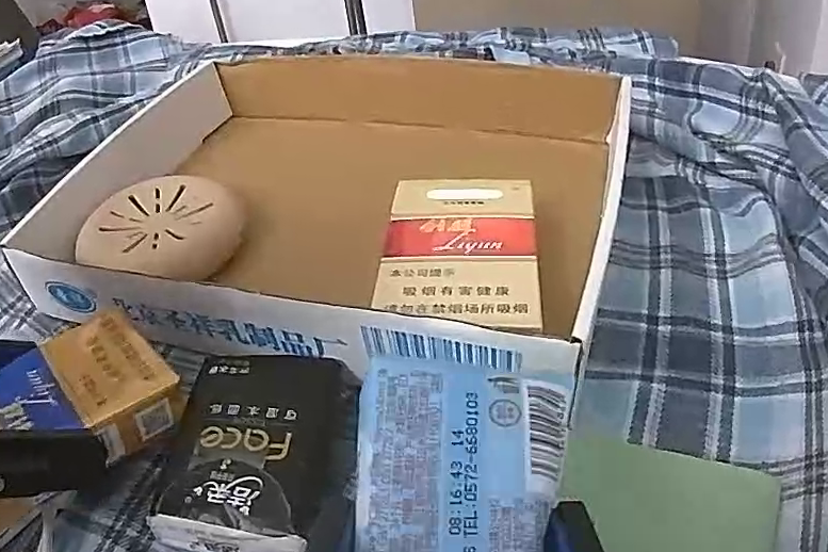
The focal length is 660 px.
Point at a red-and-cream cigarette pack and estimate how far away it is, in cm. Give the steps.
Location: (460, 260)
Endpoints: (384, 238), (537, 258)
Span in pixels = √((537 - 384)² + (258 - 238)²) = 154 px
True span ≈ 5.6 cm
Distance from the camera = focal length × true span / span in pixels = 660 × 5.6 / 154 = 24.0 cm
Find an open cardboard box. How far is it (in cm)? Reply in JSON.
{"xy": [298, 311], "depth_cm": 19.6}
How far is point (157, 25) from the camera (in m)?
1.65
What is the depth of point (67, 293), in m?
0.23
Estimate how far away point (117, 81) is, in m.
0.43
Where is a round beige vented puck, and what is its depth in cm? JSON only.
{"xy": [162, 228], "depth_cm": 26.8}
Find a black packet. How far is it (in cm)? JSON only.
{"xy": [245, 471], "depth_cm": 17.6}
